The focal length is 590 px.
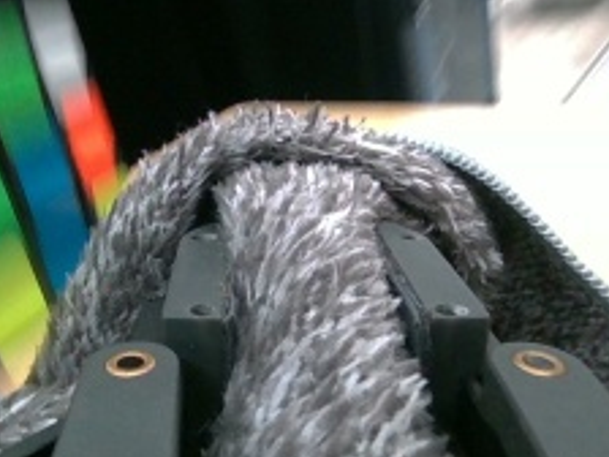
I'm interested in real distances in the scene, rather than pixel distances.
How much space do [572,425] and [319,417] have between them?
1.03 inches

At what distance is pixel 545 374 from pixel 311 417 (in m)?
0.03

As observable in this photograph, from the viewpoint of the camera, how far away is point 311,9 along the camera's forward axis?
1.40 meters

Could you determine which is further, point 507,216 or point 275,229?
point 507,216

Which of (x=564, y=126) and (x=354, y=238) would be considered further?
(x=564, y=126)

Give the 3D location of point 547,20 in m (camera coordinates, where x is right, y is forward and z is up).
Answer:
(1.185, 3.016, 1.022)

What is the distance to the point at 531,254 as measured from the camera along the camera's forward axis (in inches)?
6.68

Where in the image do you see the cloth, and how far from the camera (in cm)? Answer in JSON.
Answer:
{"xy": [316, 357], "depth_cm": 7.4}

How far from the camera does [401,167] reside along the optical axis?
0.12m

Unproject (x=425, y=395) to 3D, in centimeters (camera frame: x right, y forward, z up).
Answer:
(1.5, 7.4, -2.1)

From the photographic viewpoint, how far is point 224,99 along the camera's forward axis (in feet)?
5.05

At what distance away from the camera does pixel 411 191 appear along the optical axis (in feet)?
0.39

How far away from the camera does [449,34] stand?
181.6 centimetres

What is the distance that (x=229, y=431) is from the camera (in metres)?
0.07

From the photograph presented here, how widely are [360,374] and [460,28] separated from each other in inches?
76.21

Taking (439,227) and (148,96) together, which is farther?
(148,96)

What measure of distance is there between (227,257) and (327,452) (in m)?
0.04

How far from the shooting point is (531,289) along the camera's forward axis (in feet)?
0.56
